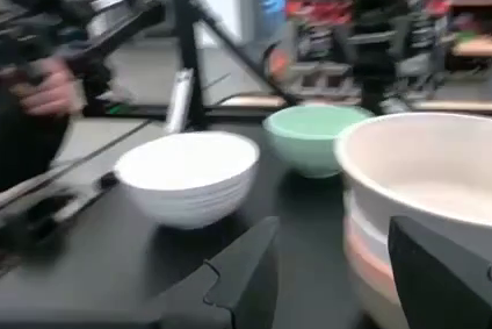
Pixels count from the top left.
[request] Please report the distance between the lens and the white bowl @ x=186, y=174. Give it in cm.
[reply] 47.5 centimeters
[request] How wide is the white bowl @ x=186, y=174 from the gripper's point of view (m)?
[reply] 0.136 meters
